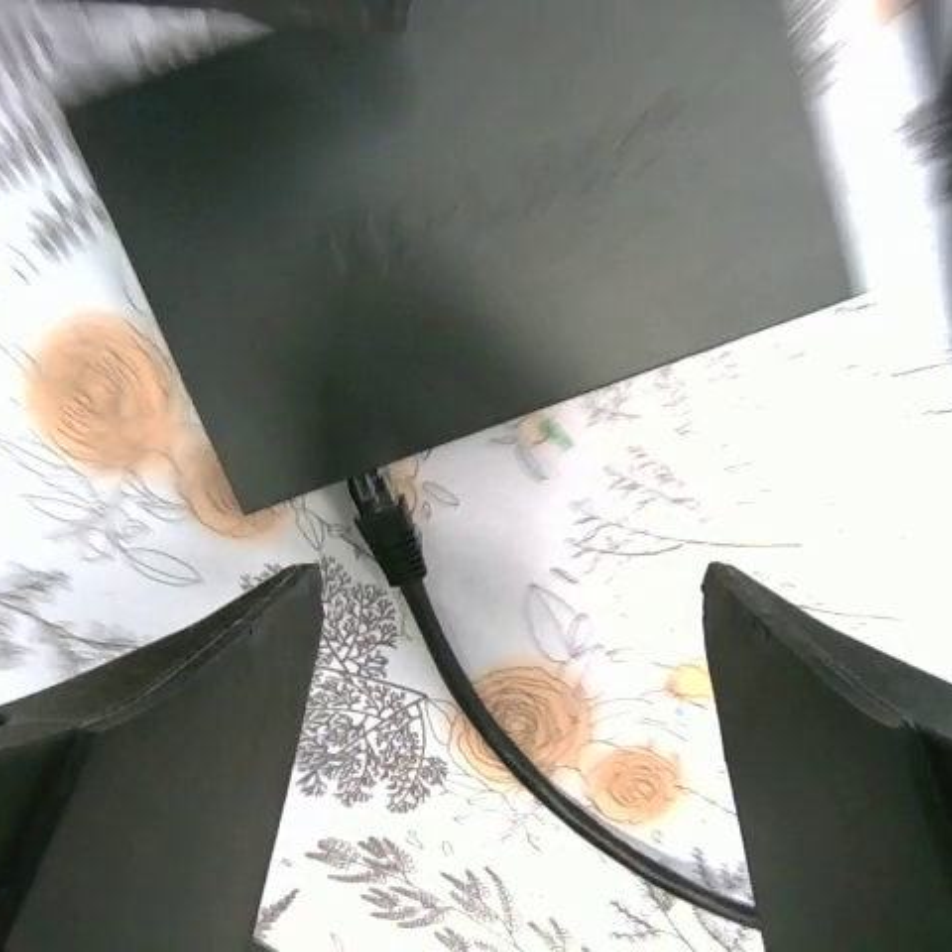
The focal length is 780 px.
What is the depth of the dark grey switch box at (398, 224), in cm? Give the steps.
Actual size ≈ 15.3 cm
Endpoints: (154, 311), (797, 83)
Apparent size = √((797 − 154)² + (311 − 83)²) = 682 px
Depth = focal length × actual size / apparent size = 780 × 15.3 / 682 = 17.5 cm
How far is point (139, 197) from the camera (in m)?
0.17
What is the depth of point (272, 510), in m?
0.21
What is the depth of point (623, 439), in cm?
21.4
